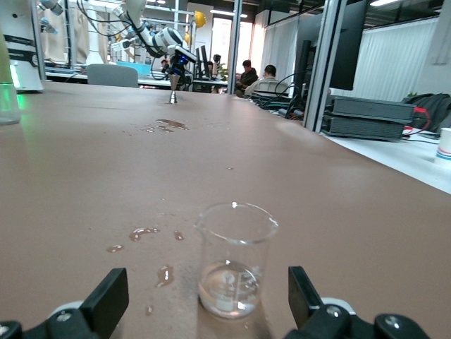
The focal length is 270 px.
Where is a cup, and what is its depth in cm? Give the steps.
Pixel: (237, 231)
Endpoints: (213, 313), (242, 203)
Apparent size = √((242 − 213)² + (313 − 203)²) = 114 px
Physical size ≈ 8.6 cm
Depth = focal length × physical size ÷ apparent size = 270 × 8.6 ÷ 114 = 20.4 cm
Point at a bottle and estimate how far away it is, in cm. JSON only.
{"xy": [11, 106], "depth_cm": 57.7}
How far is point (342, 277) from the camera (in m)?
0.224
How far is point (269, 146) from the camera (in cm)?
61.5
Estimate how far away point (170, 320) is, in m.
0.171
